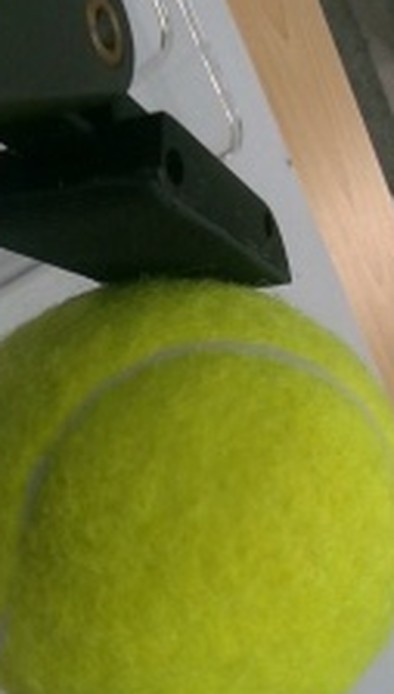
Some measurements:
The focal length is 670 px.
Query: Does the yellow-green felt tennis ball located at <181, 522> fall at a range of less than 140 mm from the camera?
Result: Yep
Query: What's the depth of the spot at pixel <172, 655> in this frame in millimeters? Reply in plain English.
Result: The spot at pixel <172, 655> sits about 78 mm away.
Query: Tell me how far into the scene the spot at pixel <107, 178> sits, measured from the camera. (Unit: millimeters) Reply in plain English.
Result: It's about 80 mm away.
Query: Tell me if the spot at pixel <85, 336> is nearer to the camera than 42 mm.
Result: Nope
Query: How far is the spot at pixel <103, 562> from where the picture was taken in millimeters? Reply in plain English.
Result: Looks like 78 mm.
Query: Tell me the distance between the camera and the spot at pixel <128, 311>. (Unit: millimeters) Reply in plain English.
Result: Depth: 96 mm.
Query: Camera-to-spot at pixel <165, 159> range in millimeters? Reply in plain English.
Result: Close to 79 mm.
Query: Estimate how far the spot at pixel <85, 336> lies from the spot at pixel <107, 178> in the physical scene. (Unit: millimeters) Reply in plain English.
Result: I get 22 mm.
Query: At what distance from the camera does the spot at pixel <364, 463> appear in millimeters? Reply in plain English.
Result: The depth is 88 mm.
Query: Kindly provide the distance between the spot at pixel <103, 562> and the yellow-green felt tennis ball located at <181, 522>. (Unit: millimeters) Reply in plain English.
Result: 11 mm or so.
